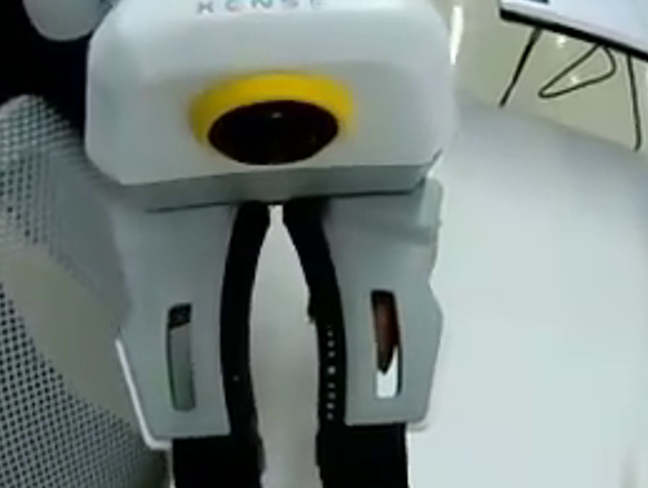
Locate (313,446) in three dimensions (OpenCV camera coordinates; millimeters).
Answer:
(-5, 103, 256)

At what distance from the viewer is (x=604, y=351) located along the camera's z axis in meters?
0.301

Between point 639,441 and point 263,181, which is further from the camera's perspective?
point 639,441

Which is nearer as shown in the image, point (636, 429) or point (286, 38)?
point (286, 38)

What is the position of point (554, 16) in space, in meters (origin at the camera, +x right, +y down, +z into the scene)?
(0.147, -0.157, 0.303)

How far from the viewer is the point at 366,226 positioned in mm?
135

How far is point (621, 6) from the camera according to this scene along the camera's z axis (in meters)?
0.322

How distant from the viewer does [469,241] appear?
1.140 ft

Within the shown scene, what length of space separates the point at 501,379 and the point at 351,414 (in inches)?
7.44

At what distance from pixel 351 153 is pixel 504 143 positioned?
1.138 ft

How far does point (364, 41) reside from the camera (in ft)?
0.253

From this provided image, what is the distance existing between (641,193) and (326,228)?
1.252 ft

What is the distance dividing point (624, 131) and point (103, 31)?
2048 millimetres

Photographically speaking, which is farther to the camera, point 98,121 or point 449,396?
point 449,396

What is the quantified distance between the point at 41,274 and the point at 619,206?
1.325 feet

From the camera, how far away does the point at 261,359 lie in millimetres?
287

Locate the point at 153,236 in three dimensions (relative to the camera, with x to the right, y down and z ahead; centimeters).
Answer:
(-4.3, -0.3, 13.0)

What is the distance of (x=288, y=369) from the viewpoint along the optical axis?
28.3 cm

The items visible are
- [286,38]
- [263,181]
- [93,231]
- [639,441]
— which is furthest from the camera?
[639,441]

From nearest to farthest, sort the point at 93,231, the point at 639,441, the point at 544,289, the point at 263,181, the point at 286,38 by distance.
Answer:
the point at 286,38
the point at 263,181
the point at 93,231
the point at 639,441
the point at 544,289

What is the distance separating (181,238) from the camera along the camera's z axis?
13.1cm

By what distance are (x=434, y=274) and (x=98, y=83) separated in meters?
0.273

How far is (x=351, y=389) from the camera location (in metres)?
0.127
